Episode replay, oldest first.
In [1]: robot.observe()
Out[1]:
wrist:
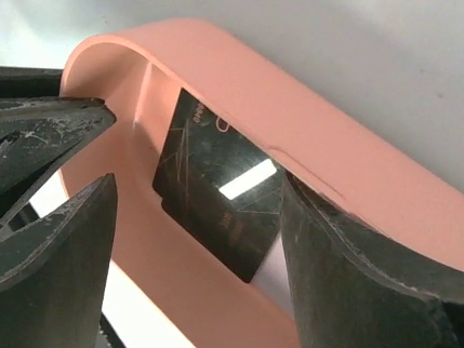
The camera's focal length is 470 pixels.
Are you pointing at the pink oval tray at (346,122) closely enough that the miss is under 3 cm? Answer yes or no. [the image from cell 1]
No.
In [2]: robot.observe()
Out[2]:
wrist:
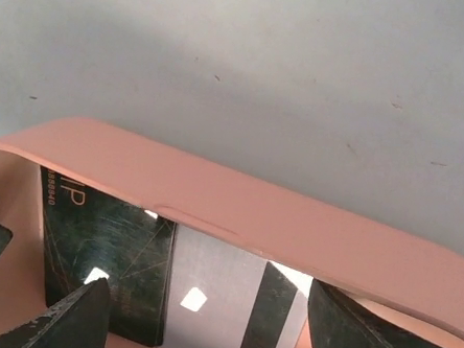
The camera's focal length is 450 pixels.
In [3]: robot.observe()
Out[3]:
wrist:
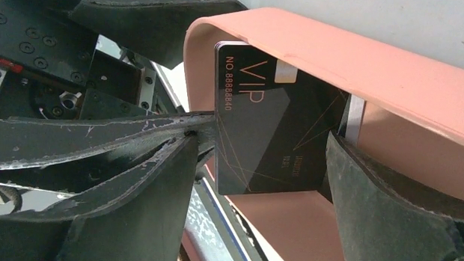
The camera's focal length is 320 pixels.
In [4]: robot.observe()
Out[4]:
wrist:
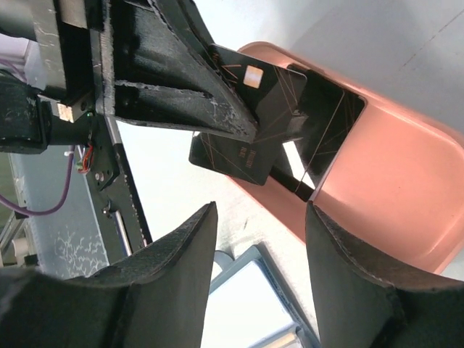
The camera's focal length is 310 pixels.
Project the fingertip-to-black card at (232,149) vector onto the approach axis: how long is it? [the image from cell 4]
5.7 cm.
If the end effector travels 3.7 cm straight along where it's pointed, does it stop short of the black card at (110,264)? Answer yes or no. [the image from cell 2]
No.
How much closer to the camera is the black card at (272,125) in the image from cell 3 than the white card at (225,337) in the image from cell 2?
3.8 cm.
